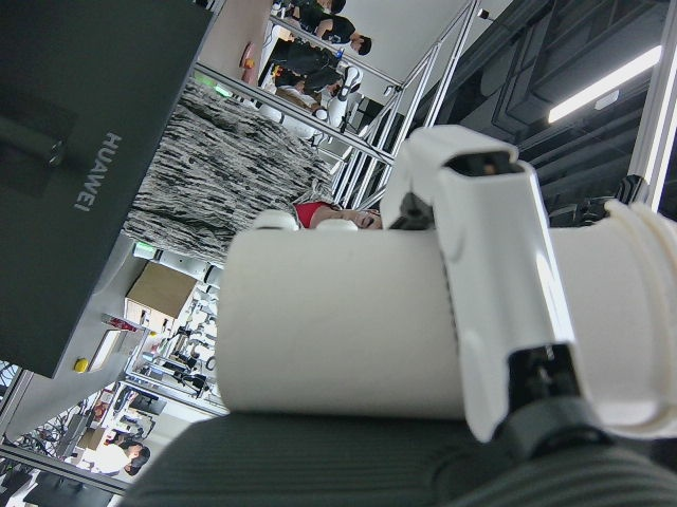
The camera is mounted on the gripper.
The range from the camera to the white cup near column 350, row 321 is 0.111 m.
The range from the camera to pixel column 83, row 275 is 0.622 m.
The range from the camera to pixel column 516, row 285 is 0.085 m.
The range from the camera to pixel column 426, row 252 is 0.120 m.
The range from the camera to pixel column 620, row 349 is 0.106 m.
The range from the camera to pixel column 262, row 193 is 1.358 m.
